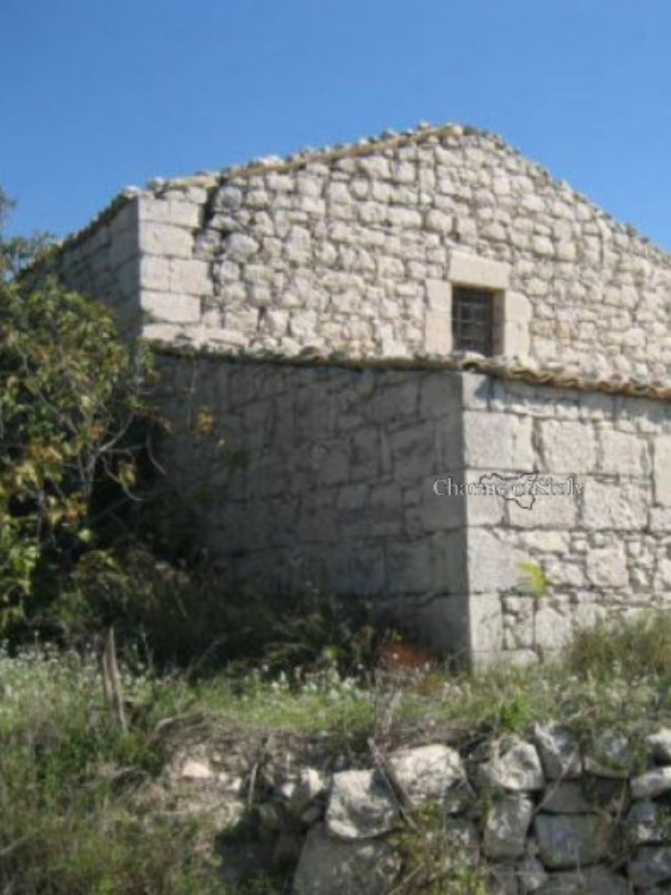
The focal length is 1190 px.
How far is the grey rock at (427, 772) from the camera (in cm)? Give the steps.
Endpoints: (390, 774), (466, 774)
Real span ≈ 35.2 cm
Apparent span = 466 - 390 = 76 px
Distance = focal length * real span / apparent span = 1190 * 35.2 / 76 = 551.2 cm
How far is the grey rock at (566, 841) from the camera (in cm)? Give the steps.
Endpoints: (534, 841), (606, 841)
Real span ≈ 34.5 cm
Apparent span = 606 - 534 = 72 px
Distance = focal length * real span / apparent span = 1190 * 34.5 / 72 = 570.2 cm
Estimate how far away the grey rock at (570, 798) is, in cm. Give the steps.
Endpoints: (538, 805), (594, 805)
Real span ≈ 26.8 cm
Apparent span = 594 - 538 = 56 px
Distance = focal length * real span / apparent span = 1190 * 26.8 / 56 = 569.5 cm
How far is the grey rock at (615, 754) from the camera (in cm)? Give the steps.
Endpoints: (584, 756), (638, 756)
Real span ≈ 26.0 cm
Apparent span = 638 - 584 = 54 px
Distance = focal length * real span / apparent span = 1190 * 26.0 / 54 = 573.0 cm
